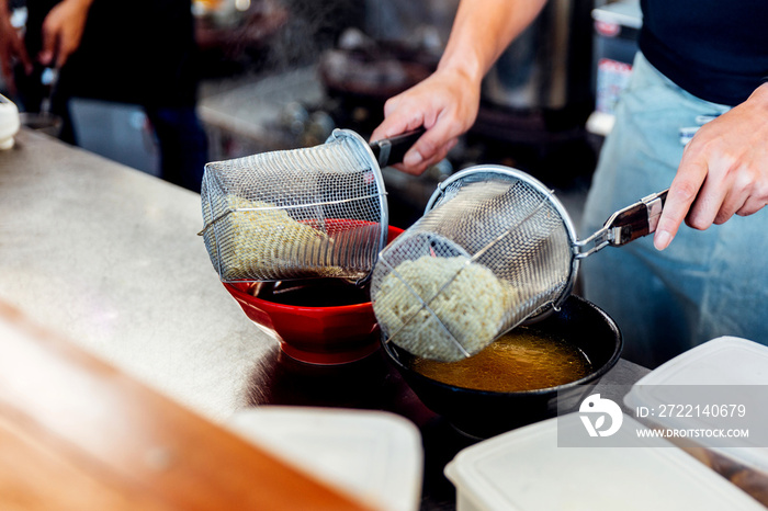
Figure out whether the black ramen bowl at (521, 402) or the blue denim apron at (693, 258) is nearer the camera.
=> black ramen bowl
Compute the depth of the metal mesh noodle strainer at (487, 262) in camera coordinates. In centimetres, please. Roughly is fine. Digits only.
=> 89
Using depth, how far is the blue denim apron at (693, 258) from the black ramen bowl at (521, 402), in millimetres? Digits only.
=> 487
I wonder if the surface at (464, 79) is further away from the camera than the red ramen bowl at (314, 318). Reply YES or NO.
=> YES
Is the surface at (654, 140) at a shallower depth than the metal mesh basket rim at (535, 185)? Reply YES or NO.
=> NO
